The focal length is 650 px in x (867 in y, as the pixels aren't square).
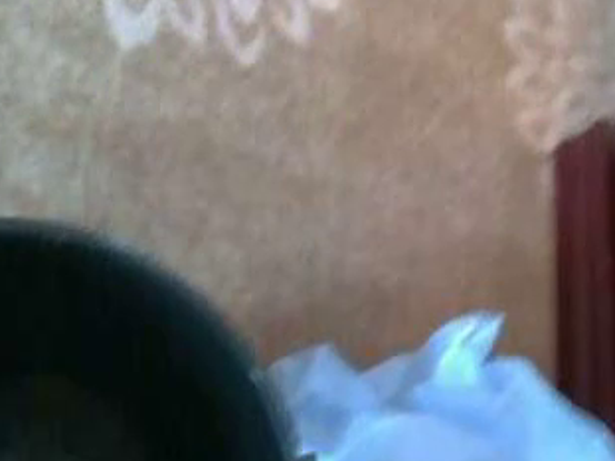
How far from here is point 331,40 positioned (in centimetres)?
62.4

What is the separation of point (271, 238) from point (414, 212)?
145mm

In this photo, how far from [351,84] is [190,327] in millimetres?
377

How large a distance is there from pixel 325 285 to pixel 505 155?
24.2 cm

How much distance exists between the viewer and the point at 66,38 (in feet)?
1.759

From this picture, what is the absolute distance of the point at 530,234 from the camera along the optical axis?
0.660 meters

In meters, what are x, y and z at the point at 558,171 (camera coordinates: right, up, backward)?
(0.277, 0.050, -0.681)

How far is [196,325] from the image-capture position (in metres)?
0.276

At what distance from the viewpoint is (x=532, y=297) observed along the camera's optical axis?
25.36 inches

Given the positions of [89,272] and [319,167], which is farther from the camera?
[319,167]

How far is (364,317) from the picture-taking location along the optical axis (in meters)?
0.572

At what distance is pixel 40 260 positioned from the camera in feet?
0.875

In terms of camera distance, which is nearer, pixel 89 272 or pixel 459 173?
pixel 89 272

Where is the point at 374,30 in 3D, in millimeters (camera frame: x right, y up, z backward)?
(69, 149, -645)

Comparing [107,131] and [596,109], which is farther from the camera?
[596,109]

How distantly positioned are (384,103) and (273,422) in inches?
16.02

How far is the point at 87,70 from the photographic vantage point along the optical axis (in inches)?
21.12
